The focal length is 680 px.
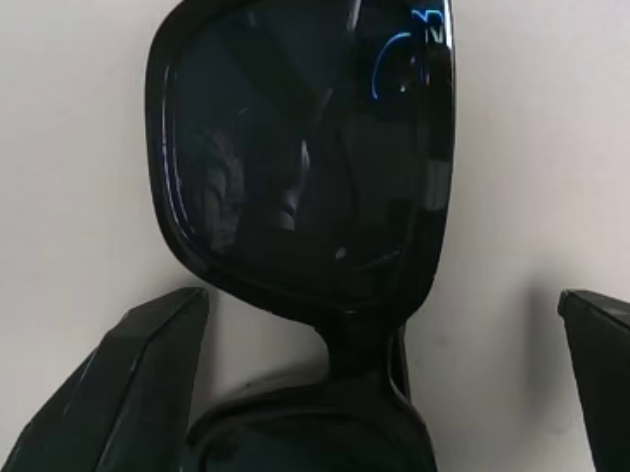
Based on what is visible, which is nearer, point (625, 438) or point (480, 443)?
point (625, 438)

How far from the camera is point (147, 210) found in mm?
130

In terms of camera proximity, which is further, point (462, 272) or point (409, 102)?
point (462, 272)

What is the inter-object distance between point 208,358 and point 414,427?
44 mm

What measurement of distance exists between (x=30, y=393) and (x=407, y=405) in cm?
7.5

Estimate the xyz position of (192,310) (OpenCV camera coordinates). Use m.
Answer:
(-0.021, 0.013, 0.119)

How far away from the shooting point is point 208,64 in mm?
121

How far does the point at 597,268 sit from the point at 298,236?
0.235ft

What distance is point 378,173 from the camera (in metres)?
0.121

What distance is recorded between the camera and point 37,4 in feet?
0.381

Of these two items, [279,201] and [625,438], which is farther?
[279,201]

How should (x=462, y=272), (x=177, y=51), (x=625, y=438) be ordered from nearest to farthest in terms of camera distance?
(x=625, y=438)
(x=177, y=51)
(x=462, y=272)

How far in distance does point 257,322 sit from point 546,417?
0.075m

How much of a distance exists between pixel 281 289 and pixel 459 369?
0.051m

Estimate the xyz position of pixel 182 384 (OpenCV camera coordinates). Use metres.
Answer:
(-0.022, 0.024, 0.111)

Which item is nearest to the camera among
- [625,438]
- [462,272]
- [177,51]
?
[625,438]

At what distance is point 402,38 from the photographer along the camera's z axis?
0.381 feet

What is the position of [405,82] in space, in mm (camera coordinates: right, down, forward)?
(15, -26, 117)

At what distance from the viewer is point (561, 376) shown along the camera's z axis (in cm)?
15.9

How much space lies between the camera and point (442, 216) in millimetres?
122

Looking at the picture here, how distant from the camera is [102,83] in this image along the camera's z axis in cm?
12.2

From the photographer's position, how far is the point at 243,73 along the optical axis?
12.1cm
